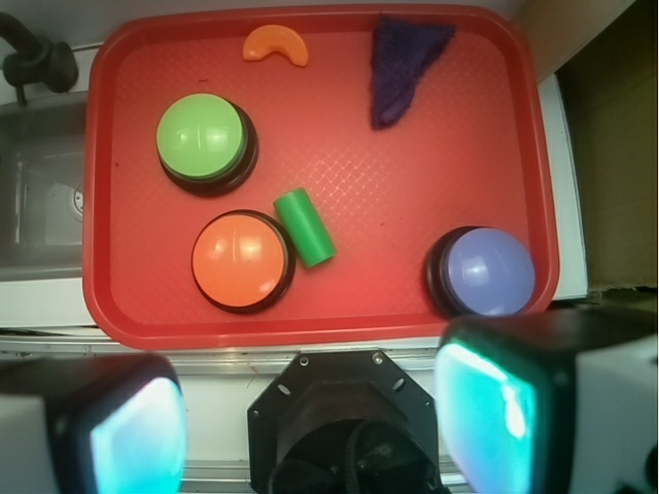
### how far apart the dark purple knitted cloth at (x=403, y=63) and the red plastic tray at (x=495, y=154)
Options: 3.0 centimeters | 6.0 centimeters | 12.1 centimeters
12.1 centimeters

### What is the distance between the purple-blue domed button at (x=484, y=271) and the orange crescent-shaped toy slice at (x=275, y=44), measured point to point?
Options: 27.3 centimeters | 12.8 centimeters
27.3 centimeters

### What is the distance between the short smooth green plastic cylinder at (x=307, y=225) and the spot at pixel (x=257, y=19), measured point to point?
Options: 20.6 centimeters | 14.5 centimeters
20.6 centimeters

